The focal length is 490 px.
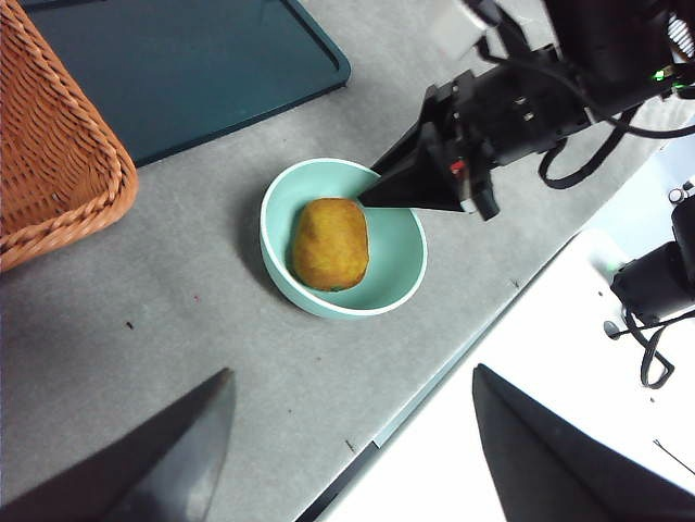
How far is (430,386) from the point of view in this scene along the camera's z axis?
0.37 m

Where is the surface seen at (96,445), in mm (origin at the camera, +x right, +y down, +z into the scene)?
(-141, 100, 270)

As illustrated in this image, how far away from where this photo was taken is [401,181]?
34.7 centimetres

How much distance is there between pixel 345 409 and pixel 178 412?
249 mm

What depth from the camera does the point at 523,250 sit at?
1.555 ft

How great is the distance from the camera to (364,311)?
30.9 cm

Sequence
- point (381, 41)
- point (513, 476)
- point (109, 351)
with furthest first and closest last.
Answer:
1. point (381, 41)
2. point (109, 351)
3. point (513, 476)

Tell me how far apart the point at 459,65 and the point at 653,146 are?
1.000ft

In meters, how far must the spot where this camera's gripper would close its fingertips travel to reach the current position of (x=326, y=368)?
0.23

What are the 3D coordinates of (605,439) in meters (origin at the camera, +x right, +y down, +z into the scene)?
(0.205, 0.146, 0.406)

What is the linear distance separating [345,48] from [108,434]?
409mm

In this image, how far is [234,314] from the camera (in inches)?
13.16

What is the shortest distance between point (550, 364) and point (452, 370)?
0.10 metres

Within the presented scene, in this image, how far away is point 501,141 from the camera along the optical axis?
306 mm

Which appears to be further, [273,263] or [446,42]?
[273,263]

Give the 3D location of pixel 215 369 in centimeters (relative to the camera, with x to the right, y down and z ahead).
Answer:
(-8.9, 6.8, 31.3)

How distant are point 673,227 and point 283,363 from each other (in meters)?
0.36

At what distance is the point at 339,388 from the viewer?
0.34 metres

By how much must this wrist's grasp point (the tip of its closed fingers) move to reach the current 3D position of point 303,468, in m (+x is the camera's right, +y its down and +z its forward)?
(-0.033, 0.098, 0.184)

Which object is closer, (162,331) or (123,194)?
(123,194)

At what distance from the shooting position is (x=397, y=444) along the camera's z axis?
33.7 centimetres

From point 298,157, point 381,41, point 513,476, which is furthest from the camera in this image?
point 381,41

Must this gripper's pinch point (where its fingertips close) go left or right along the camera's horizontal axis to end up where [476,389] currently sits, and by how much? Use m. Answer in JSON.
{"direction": "right", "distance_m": 0.028}

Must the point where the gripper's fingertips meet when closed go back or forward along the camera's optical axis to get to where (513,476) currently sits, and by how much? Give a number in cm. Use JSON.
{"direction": "back", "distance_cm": 2.5}

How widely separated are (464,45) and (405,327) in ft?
0.67

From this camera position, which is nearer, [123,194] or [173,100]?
[123,194]

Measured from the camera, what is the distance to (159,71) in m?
0.39
